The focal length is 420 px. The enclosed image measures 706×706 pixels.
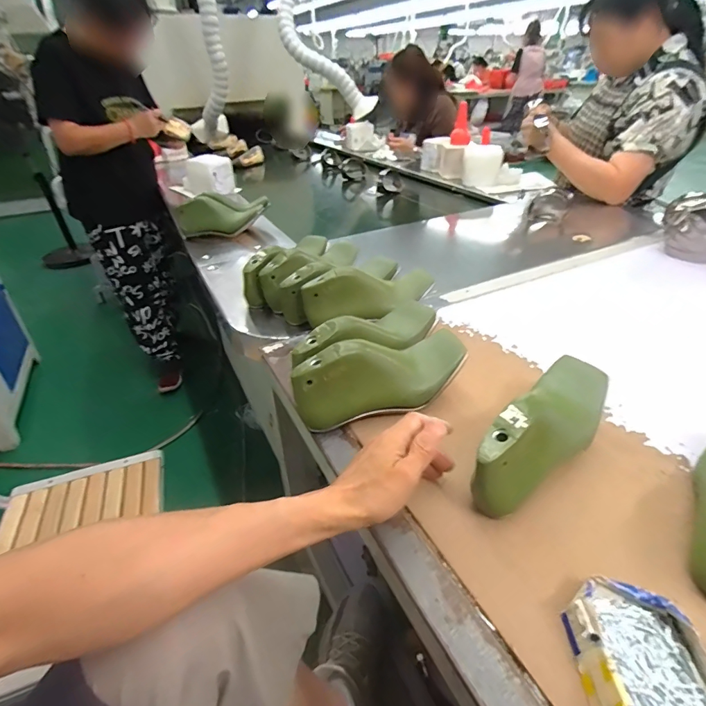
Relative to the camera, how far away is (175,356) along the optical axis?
1.769 metres

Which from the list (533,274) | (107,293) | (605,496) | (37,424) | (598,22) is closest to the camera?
(605,496)

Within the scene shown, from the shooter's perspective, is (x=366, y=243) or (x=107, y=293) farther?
(x=107, y=293)

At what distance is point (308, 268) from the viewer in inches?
26.60

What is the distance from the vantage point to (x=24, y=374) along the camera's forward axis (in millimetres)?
1731

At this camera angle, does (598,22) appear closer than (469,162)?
Yes

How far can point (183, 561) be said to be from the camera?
0.275 m

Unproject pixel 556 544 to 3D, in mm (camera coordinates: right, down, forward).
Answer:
(181, 170, 371)

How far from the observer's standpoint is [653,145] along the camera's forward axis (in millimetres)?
1145

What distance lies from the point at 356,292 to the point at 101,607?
1.655ft

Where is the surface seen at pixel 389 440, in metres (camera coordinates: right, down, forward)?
(0.033, 0.079, 0.375)

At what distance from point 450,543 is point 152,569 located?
24.8cm

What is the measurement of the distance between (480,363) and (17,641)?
0.544 m

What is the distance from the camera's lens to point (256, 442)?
1.512 metres

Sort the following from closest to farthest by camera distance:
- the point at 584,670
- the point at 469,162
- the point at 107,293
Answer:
1. the point at 584,670
2. the point at 469,162
3. the point at 107,293

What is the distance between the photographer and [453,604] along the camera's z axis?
13.05 inches

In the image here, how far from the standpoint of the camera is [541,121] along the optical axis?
1184 millimetres

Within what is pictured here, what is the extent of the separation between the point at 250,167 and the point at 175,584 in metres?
2.081

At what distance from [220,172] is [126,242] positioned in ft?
1.483

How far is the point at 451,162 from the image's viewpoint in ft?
4.995

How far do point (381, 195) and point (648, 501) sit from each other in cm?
135.2

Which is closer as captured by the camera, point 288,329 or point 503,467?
point 503,467

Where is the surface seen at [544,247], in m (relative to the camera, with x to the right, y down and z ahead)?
(0.619, -0.342, 1.345)
